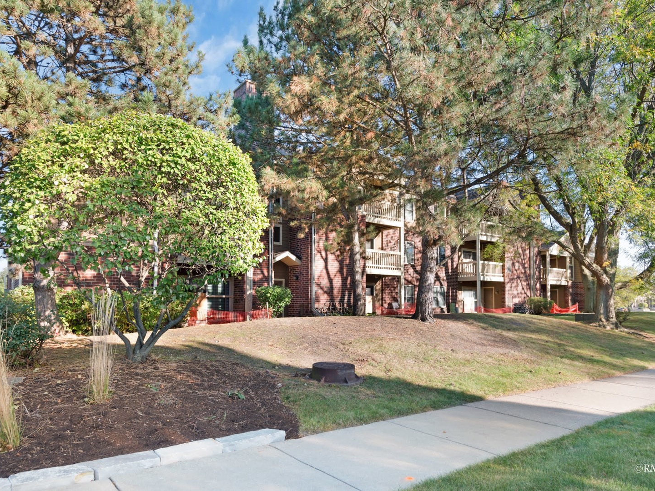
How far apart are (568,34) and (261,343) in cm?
1109

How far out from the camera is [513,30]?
537 inches

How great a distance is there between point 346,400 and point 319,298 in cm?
1361

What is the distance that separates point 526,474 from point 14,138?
10.9 metres

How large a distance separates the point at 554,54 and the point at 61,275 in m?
11.4

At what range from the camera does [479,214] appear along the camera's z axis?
1201 cm

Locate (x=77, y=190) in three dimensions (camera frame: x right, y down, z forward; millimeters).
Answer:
(-3652, -799, 6688)

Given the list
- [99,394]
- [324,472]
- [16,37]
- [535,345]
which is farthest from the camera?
[535,345]

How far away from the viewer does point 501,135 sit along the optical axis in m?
11.5

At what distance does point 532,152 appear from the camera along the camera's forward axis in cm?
1178

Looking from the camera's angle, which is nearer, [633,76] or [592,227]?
[633,76]

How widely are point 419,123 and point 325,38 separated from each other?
154 inches

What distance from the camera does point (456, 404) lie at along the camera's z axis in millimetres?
7447

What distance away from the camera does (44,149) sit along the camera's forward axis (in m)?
6.70

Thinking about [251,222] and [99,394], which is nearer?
[99,394]

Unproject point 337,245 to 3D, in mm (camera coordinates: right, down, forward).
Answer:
(376, -7, 16781)

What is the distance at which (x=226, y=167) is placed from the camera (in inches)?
294

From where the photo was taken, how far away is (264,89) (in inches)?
552

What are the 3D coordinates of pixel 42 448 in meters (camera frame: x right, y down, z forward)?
(-2.80, 1.99, 4.50)

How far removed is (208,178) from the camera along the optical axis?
7.28 meters

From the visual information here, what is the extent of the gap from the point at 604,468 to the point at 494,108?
8.44 meters

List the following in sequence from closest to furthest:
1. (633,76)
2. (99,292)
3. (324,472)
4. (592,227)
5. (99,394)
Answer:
(324,472), (99,394), (99,292), (633,76), (592,227)

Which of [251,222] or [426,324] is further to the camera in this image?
[426,324]
